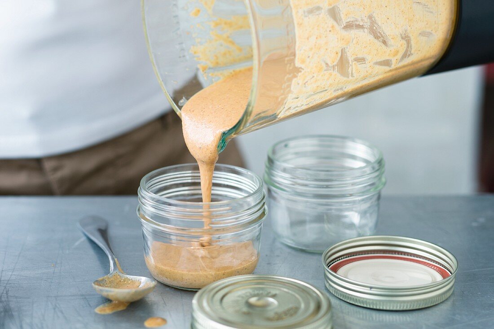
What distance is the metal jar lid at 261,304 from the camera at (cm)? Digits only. 58.8
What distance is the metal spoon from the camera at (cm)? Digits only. 65.0
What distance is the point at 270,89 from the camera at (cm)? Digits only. 57.5
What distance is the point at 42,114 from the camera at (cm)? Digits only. 81.5
